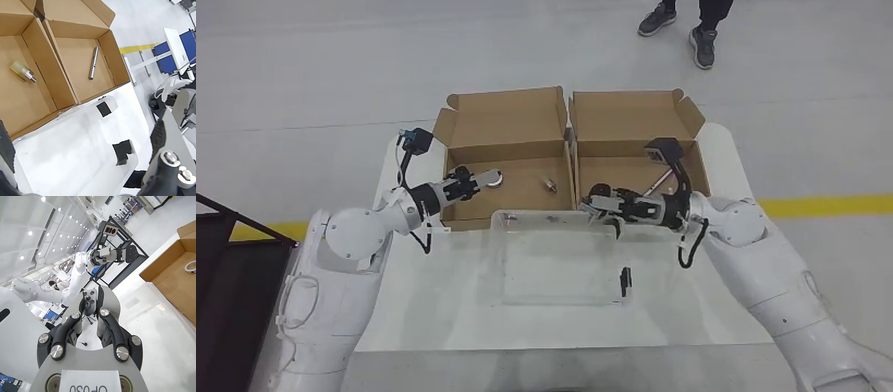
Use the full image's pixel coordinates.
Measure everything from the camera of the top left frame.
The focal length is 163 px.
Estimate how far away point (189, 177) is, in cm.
7.4
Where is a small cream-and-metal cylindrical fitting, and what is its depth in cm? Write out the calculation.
Pixel: (22, 72)
Edges: (12, 64), (36, 81)
Span in the image = √((36 - 12)² + (81 - 64)²) = 29 px
Real span ≈ 6.0 cm
Depth = focal length · real span / span in the image = 163 · 6.0 / 29 = 33.7 cm
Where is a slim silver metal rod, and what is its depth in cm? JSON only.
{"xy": [93, 64], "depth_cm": 54.5}
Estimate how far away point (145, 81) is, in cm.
248.4
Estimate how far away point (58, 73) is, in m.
0.36
